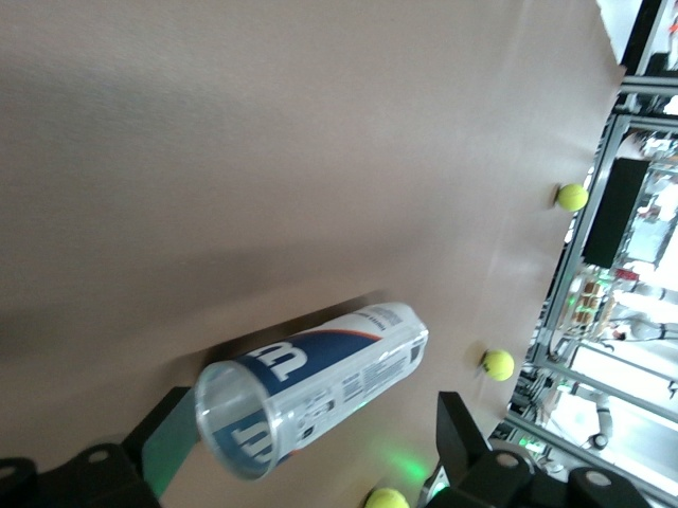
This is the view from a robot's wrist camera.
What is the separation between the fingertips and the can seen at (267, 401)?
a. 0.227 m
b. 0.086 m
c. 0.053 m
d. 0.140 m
b
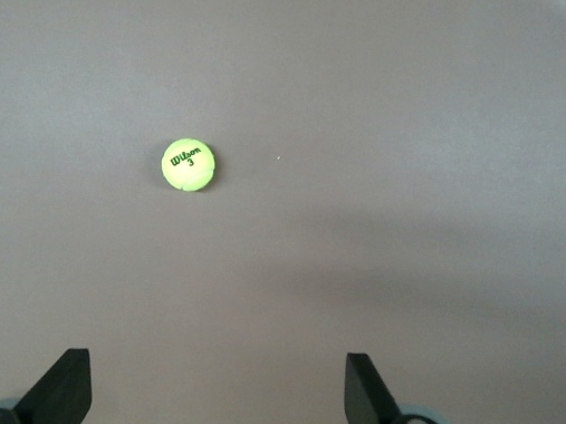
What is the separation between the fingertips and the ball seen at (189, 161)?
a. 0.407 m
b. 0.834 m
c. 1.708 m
a
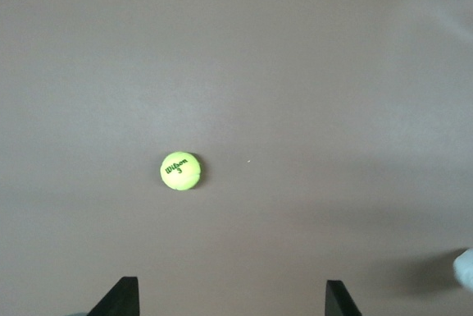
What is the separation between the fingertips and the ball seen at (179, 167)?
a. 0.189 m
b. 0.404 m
b
